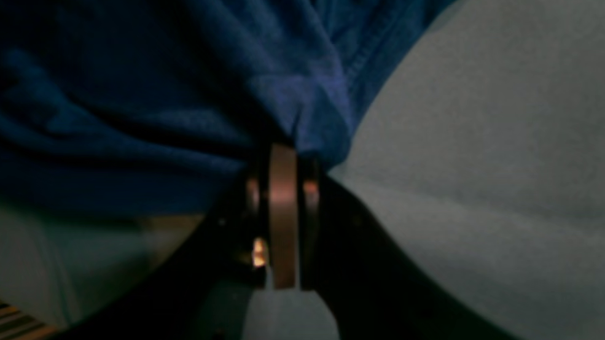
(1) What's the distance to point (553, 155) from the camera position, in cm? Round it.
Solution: Roughly 15 centimeters.
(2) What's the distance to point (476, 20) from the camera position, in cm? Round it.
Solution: Roughly 17 centimeters.
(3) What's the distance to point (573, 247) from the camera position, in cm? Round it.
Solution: Roughly 15 centimeters.
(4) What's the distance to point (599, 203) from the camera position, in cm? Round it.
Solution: Roughly 15 centimeters.
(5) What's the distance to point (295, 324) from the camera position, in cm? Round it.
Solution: Roughly 16 centimeters.
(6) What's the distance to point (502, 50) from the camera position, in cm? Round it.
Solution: Roughly 16 centimeters.
